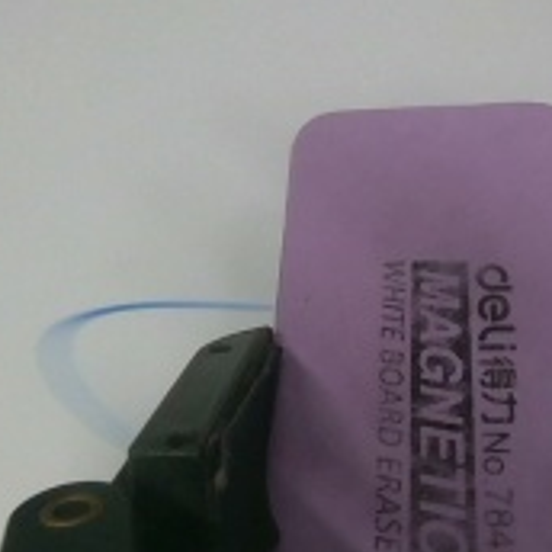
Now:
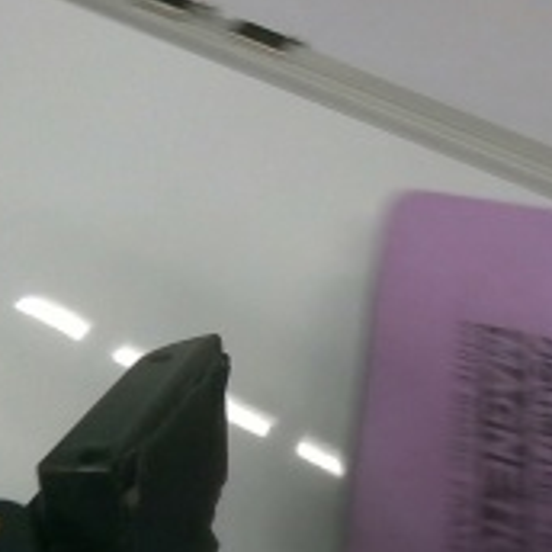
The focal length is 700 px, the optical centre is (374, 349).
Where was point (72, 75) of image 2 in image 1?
out of view
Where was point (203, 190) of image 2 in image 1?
out of view
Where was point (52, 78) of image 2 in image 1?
out of view
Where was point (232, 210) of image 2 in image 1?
out of view
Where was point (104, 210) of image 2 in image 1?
out of view
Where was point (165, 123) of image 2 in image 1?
out of view
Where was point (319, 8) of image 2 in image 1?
out of view
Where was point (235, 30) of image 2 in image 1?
out of view
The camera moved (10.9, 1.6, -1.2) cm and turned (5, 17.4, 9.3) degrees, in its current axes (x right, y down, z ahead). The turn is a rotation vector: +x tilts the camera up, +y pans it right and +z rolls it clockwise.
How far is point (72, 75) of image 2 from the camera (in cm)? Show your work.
Same point in image 1: out of view, so can't triangulate
Depth by eye ≈ 19.0 cm
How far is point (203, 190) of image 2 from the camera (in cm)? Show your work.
Same point in image 1: out of view, so can't triangulate
Depth by eye ≈ 17.5 cm
